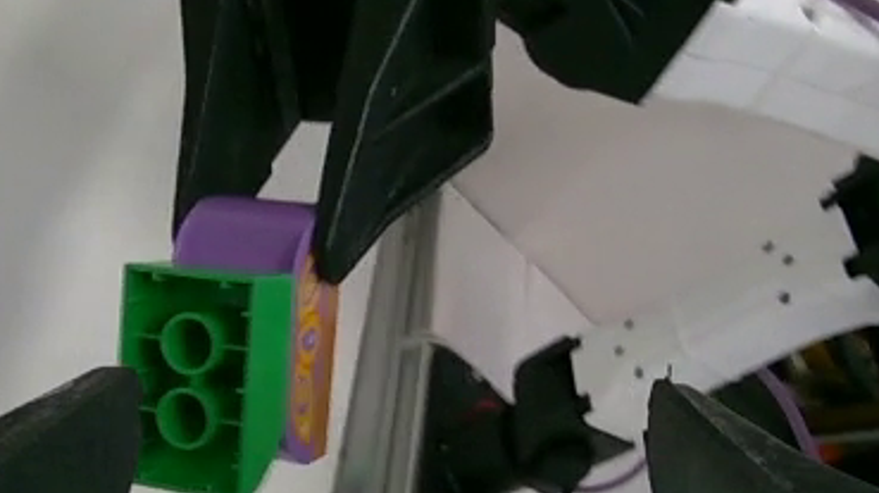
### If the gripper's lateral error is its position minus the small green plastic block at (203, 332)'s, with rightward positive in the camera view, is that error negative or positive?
Positive

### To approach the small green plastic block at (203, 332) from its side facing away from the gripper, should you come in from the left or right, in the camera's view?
Left

